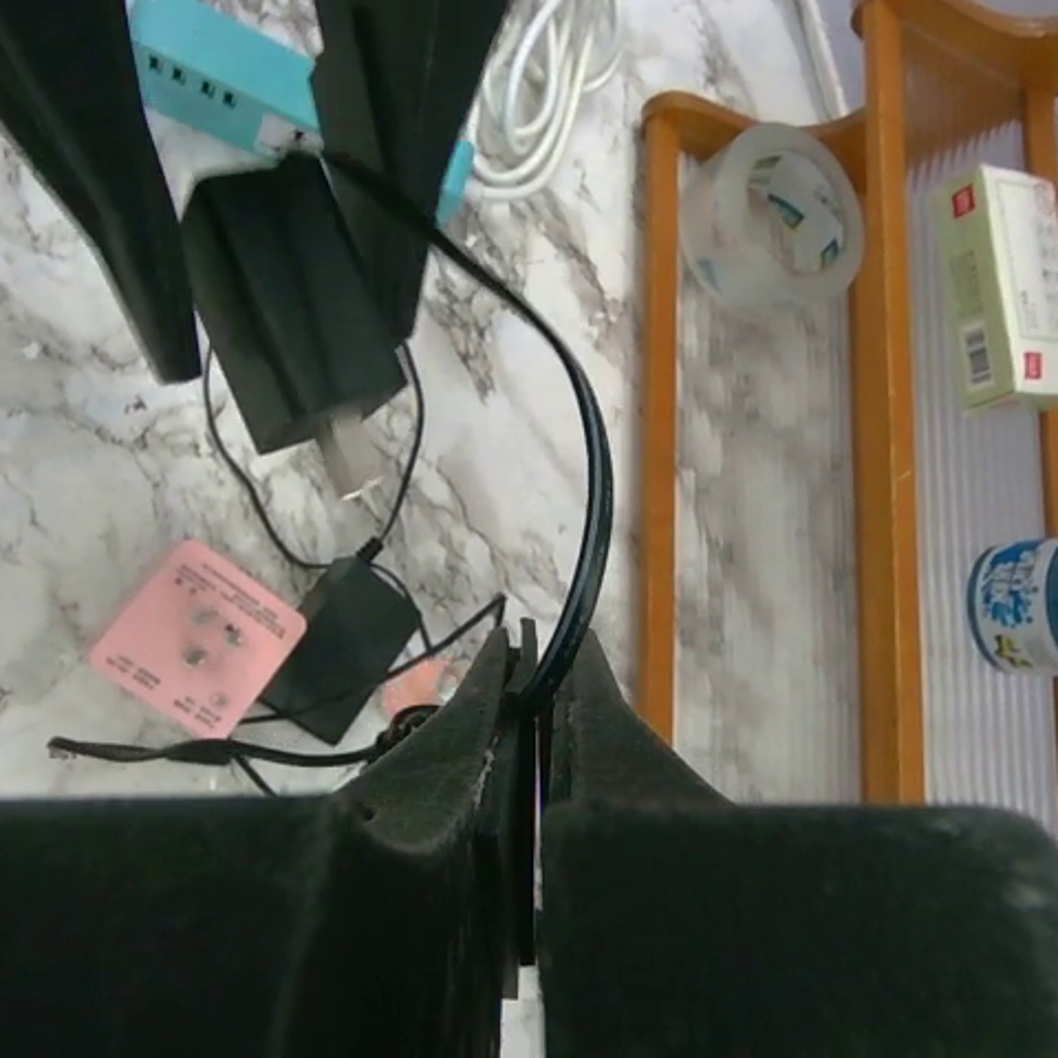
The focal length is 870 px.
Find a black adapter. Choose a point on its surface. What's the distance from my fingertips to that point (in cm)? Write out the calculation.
Where the fingertips would meet: at (552, 648), depth ≈ 14.9 cm
Black adapter: at (362, 622), depth ≈ 38.0 cm
Ahead = object depth - fingertip depth = 38.0 - 14.9 = 23.1 cm
Right of the fingertips ≈ -9.3 cm
Down from the fingertips ≈ 1.9 cm
Distance = √(ahead² + right² + down²) = √(23.1² + (-9.3)² + 1.9²) = 25.0 cm
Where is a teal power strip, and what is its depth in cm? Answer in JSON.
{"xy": [214, 76], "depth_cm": 37.3}
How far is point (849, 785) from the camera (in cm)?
56.2
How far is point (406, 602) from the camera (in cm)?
39.3
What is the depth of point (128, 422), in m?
0.39
